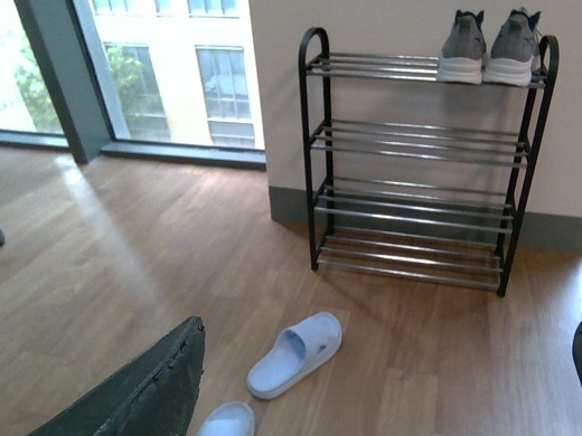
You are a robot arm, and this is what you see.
Does the shoe at (513, 62) measure narrower than 160 millimetres? Answer yes or no. Answer: yes
In the camera's frame, what displacement brings the grey sneaker at (466, 47) to where the shoe at (513, 62) is? Give left/right, up/down and forward/back. [millimeters] Answer: right: 75 millimetres / down: 26 millimetres / back: 6 millimetres
Quick one: the grey sneaker at (466, 47) narrower than 200 millimetres? Answer yes or no. Answer: yes
